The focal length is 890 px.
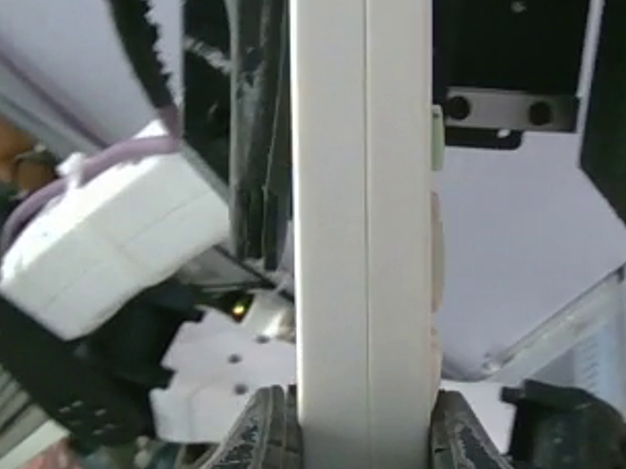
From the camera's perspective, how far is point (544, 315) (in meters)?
0.82

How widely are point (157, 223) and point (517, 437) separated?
0.23m

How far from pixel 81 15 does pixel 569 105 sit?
60.3 cm

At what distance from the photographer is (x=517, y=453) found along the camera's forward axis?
18.54 inches

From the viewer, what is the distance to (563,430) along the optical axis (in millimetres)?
465

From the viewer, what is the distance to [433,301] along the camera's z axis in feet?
0.42

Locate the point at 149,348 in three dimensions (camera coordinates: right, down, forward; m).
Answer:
(-0.088, 0.063, 0.496)

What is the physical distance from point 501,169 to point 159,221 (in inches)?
16.02

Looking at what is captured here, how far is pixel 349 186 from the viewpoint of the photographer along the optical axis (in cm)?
12.4

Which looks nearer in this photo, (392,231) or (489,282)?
(392,231)

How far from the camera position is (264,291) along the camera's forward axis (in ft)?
1.65

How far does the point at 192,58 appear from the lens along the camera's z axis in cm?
19.8

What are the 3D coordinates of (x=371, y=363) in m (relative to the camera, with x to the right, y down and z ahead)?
(0.008, 0.018, 0.124)

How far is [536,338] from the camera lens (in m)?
0.82

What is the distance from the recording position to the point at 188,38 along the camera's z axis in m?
0.20

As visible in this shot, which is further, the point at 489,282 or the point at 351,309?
the point at 489,282

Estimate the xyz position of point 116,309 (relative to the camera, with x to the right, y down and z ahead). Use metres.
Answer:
(-0.096, 0.038, 0.452)

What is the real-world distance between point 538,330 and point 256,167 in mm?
727

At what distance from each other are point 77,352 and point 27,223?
0.07m

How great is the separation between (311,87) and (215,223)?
0.27m
